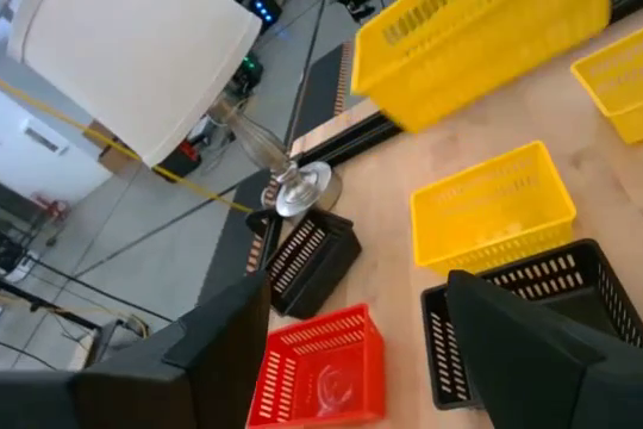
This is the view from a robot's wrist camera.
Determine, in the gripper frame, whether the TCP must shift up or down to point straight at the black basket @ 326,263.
down
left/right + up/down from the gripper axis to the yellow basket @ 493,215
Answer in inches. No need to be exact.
right 7 in and down 4 in
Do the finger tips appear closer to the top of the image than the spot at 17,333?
yes
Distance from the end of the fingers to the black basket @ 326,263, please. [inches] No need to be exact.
roughly 16 in
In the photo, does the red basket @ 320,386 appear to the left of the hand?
yes
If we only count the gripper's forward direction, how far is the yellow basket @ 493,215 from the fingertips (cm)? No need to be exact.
roughly 32 cm
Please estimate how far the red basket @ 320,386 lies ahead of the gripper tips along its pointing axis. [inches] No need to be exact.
roughly 10 in
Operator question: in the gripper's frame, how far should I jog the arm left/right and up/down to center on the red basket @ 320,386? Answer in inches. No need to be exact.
left 1 in and down 11 in
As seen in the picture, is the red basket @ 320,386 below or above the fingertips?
below
